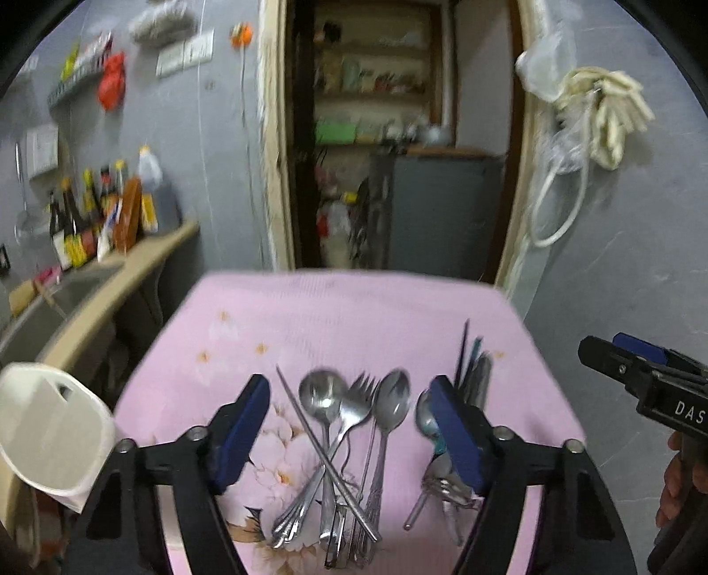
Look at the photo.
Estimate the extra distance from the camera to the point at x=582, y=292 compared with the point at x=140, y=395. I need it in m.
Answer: 0.320 m
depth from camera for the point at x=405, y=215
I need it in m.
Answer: 0.989 m
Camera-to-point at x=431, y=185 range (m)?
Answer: 0.924 m
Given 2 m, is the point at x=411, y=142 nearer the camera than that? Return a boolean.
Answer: true
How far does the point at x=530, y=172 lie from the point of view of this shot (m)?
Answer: 0.558 m
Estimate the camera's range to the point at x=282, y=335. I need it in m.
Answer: 0.292 m
